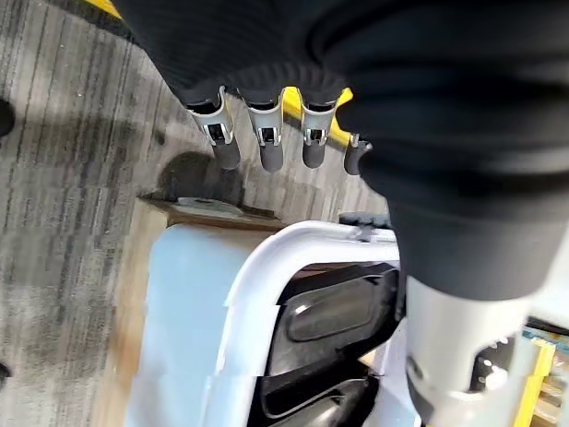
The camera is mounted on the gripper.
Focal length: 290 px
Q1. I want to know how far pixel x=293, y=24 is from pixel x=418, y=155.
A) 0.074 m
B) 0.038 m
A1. B

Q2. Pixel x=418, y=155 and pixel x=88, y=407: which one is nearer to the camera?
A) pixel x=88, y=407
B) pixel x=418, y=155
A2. B

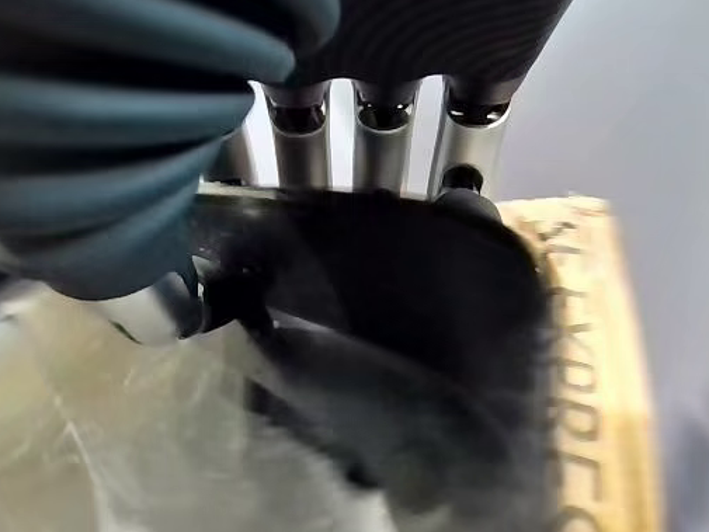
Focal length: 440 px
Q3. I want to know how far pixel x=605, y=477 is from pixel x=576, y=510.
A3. 0.009 m

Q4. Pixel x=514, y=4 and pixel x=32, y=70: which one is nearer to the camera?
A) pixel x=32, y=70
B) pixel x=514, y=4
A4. A

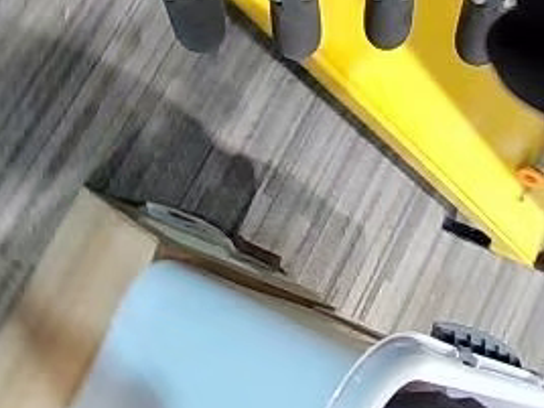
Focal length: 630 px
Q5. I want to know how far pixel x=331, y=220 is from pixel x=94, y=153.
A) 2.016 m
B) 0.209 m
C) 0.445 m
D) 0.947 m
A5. C

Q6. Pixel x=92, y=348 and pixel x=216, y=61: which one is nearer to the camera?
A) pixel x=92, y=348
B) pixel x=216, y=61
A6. A

